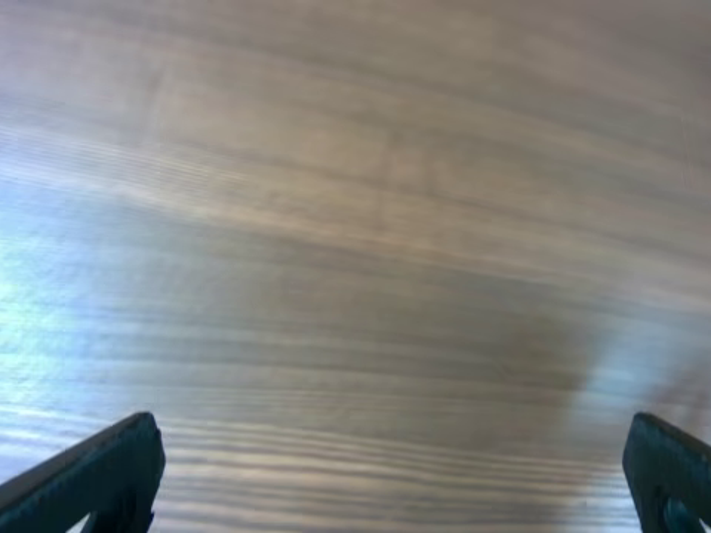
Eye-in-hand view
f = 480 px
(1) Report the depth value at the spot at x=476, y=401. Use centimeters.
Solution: 31.5 centimeters.
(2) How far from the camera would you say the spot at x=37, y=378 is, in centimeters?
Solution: 26.4 centimeters.
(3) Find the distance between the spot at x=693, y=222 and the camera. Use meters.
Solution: 0.413 meters.
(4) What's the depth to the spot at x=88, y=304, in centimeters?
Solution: 28.0 centimeters.
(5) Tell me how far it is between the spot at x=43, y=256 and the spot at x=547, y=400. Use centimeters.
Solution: 32.7 centimeters.
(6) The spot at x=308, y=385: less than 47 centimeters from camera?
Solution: Yes.
